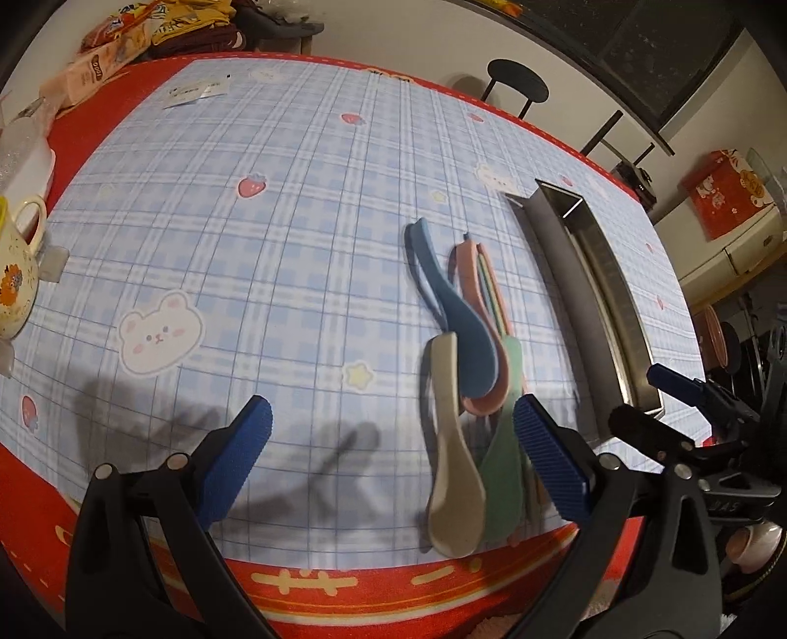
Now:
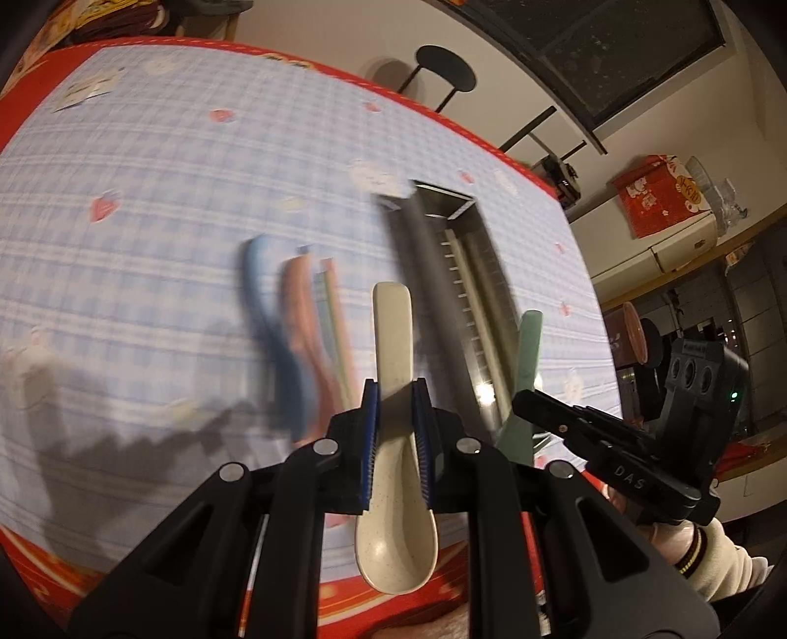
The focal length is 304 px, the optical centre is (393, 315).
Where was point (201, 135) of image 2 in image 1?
[337, 134]
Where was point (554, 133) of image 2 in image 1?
[623, 139]
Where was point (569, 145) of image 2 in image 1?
[639, 150]
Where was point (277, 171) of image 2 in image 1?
[417, 168]
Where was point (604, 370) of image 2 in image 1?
[695, 365]
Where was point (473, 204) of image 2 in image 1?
[582, 203]
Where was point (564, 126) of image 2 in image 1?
[632, 130]
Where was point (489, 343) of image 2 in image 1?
[610, 327]
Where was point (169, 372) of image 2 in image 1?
[343, 335]
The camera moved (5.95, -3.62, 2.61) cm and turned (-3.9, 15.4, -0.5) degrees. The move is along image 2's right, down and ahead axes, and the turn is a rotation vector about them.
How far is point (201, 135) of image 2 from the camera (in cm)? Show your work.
In image 1: (337, 134)
Lens distortion: too large to triangulate
Depth by eye ≈ 21.1 cm
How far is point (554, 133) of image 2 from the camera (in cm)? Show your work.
In image 1: (623, 139)
Lens distortion: too large to triangulate
Depth by eye ≈ 123.8 cm
